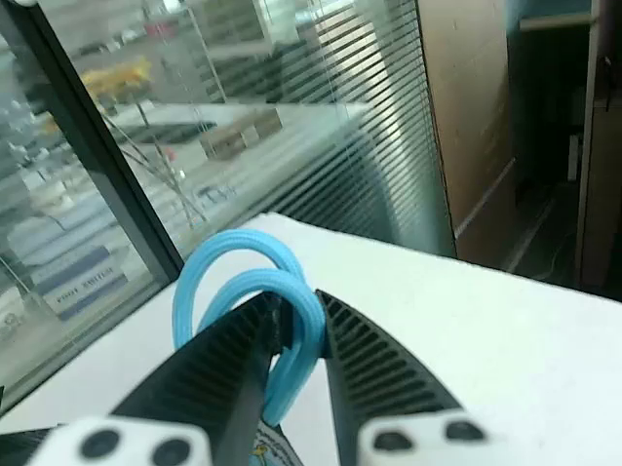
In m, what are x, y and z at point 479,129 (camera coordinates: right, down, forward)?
(0.504, -0.311, 1.310)

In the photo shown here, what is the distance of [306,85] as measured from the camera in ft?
2.79

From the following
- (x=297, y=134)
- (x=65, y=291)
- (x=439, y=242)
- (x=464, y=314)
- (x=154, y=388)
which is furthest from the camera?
(x=439, y=242)

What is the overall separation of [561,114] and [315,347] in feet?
6.28

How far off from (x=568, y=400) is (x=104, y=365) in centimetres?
53.1

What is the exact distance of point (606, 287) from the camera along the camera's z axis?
47.56 inches

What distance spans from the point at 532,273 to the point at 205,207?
4.104ft

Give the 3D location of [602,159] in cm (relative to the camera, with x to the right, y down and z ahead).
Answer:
(70.7, -17.9, 105.6)

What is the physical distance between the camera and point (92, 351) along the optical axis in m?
0.61

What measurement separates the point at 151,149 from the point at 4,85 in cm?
19.6

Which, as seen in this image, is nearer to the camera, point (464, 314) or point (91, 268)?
point (464, 314)

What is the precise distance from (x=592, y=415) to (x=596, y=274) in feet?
3.45

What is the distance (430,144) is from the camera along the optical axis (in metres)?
1.18

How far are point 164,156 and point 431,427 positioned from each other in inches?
26.74

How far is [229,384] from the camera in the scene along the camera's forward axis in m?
0.09

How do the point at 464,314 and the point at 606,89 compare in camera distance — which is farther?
the point at 606,89

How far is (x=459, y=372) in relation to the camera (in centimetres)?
42.4

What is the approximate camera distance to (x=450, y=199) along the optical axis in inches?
51.13

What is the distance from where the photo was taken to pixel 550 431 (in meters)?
0.36

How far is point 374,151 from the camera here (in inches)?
40.89

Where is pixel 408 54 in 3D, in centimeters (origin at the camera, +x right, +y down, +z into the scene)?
(22.7, -41.8, 102.5)

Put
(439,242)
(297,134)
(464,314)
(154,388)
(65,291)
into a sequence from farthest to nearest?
(439,242) → (297,134) → (65,291) → (464,314) → (154,388)

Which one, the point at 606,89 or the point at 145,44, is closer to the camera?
the point at 145,44
